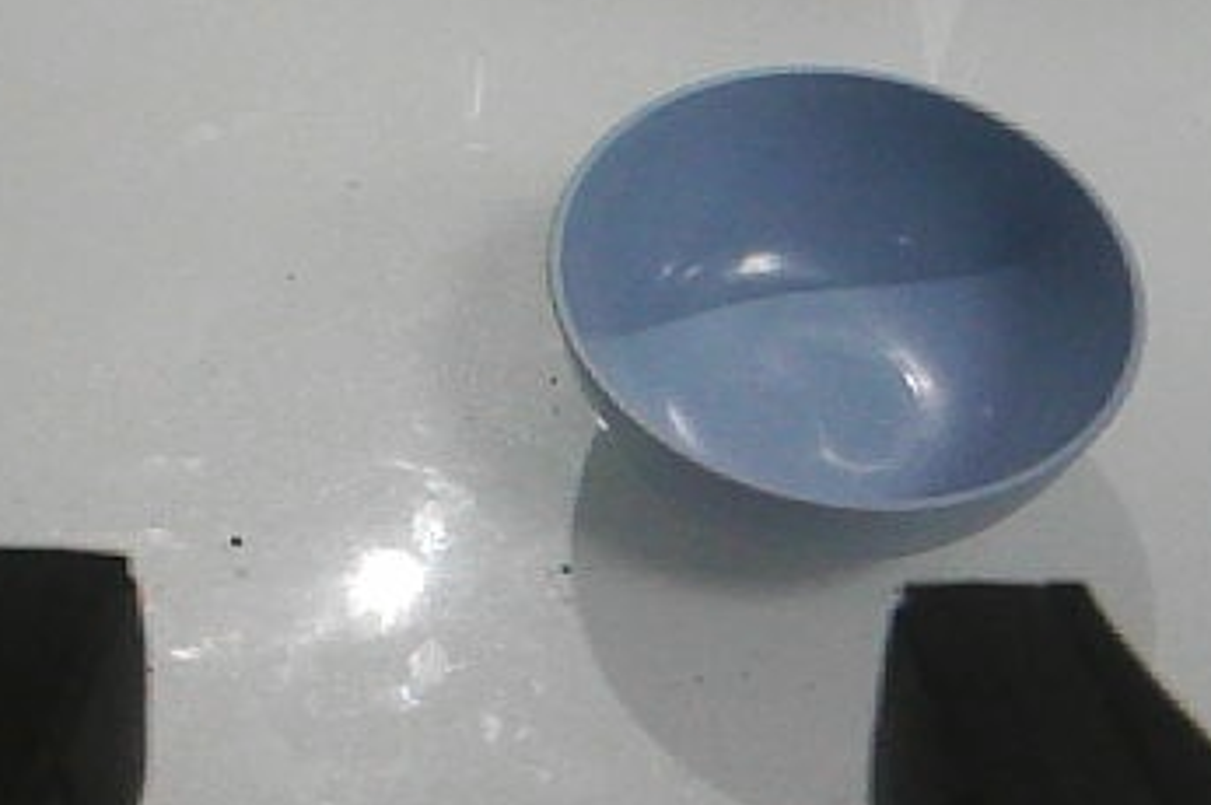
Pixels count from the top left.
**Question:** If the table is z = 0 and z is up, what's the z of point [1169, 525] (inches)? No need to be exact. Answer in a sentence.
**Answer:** Point [1169, 525] is 0 inches above the table.

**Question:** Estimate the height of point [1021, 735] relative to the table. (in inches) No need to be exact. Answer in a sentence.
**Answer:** Measured up from the table, point [1021, 735] is at 10 inches.

